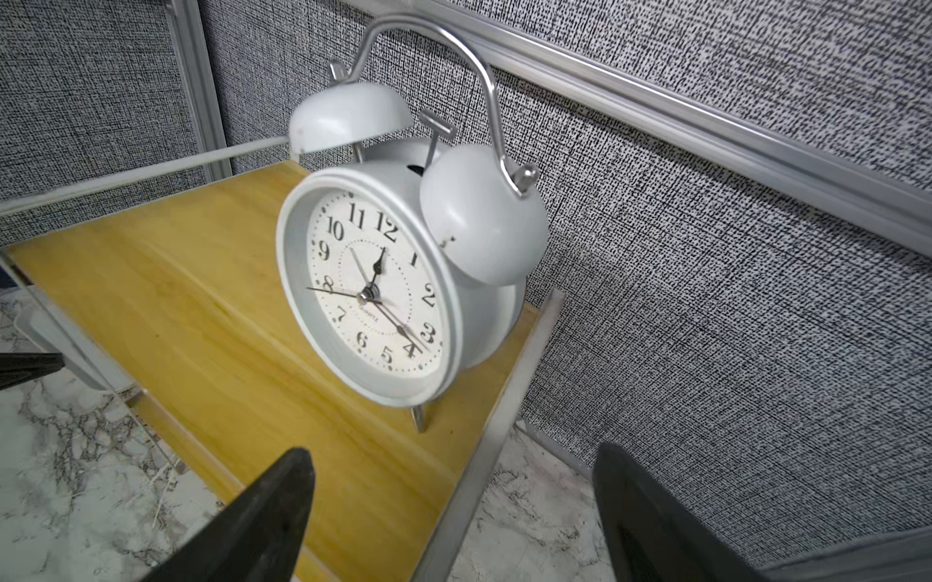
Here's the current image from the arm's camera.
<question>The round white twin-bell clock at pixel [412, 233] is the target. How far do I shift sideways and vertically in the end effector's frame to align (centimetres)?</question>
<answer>left by 1.5 centimetres / up by 5.3 centimetres</answer>
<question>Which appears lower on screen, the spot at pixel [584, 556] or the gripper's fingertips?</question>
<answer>the spot at pixel [584, 556]</answer>
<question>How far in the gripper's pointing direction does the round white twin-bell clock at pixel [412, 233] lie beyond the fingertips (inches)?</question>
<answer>1.7 inches</answer>
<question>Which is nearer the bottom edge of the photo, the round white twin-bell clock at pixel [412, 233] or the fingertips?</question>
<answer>the fingertips</answer>
